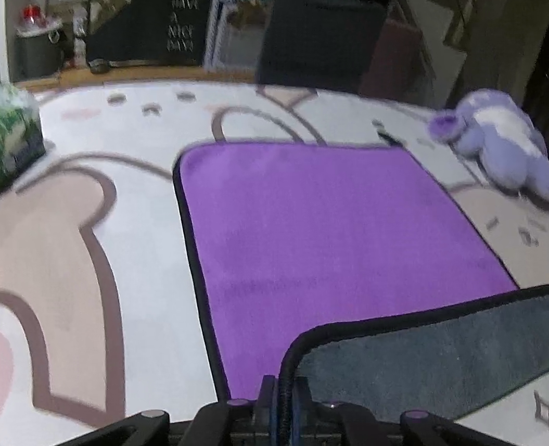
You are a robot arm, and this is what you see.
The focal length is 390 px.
In this image, the depth of pixel x=308, y=342 is roughly sixteen centimetres.
Comparing how far pixel x=493, y=88 and pixel x=479, y=410 are from the camera, the nearer is pixel x=479, y=410.
The z-distance from the camera to pixel x=348, y=208 is thirty-five centimetres.
In camera coordinates, pixel x=328, y=302 has a depth of twenty-six centimetres.
A straight line from pixel x=161, y=274 to pixel x=141, y=366 would be seven centimetres long.
